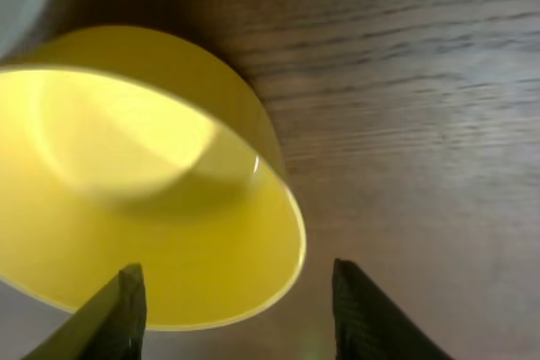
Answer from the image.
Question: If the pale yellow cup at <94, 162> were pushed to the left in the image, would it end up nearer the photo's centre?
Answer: No.

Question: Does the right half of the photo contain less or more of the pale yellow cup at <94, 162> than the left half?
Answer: Less.

